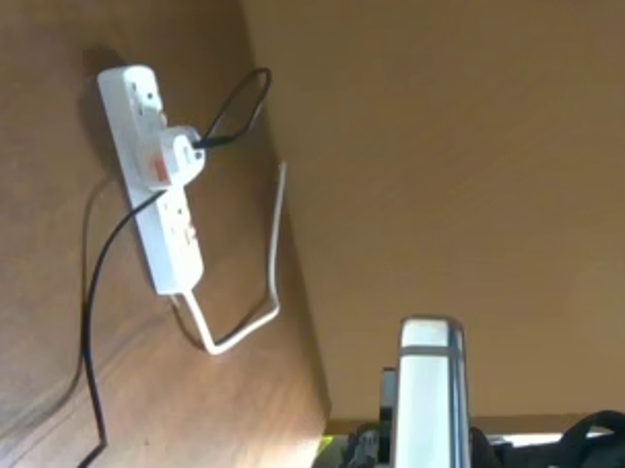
So which is further, the surface at (x=364, y=85) or the surface at (x=442, y=448)? Return JSON. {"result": "surface at (x=364, y=85)"}
what is distance between the surface at (x=557, y=382) and the surface at (x=399, y=254)
Measure in millimetres. A rough figure will do. Return JSON. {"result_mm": 321}
distance camera the surface at (x=428, y=192)
Measure in millimetres. A rough figure will do. Return JSON. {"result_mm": 963}
